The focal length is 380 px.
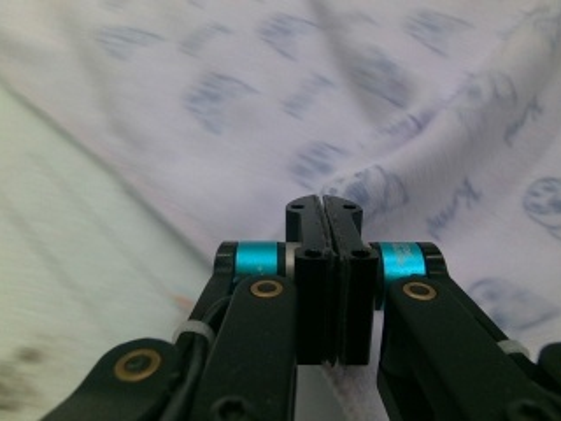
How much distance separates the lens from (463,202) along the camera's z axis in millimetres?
128

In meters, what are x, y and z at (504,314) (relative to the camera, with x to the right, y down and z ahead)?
(0.058, 0.027, 0.098)

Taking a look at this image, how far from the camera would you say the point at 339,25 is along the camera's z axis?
0.19 m

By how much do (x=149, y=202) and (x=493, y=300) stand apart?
0.12 metres

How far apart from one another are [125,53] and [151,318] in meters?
0.13

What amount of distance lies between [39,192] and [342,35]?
5.88 inches

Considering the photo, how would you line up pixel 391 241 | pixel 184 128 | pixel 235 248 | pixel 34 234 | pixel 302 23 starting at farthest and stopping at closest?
1. pixel 302 23
2. pixel 184 128
3. pixel 34 234
4. pixel 391 241
5. pixel 235 248

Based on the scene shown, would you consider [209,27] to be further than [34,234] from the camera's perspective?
Yes

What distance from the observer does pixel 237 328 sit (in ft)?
0.20

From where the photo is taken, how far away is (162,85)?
172 millimetres

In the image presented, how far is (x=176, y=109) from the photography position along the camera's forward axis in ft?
0.54

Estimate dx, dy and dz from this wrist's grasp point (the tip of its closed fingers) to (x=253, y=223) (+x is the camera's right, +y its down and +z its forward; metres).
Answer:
(-0.020, -0.003, 0.015)

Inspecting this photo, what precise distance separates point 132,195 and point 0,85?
97mm

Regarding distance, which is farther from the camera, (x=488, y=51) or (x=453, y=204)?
(x=488, y=51)

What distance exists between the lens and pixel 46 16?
200mm

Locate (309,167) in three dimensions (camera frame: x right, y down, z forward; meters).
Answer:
(0.011, -0.016, 0.145)

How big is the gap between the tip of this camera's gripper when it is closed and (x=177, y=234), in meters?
0.05

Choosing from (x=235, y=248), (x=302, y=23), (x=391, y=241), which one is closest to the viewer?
(x=235, y=248)

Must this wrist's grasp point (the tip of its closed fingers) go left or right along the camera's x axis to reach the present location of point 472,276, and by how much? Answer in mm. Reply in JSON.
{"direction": "right", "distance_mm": 44}

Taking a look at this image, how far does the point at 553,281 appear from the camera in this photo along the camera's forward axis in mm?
105

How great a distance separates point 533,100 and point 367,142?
3.11 inches

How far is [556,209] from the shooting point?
12.4 centimetres

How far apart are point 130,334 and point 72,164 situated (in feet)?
0.25

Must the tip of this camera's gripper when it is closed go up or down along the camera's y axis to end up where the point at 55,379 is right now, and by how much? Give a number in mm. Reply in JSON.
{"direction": "down", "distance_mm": 43}

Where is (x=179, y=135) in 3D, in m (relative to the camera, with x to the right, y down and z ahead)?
(-0.042, -0.031, 0.158)

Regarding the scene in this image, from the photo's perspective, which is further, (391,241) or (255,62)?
(255,62)

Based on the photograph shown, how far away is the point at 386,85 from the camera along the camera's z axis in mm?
165
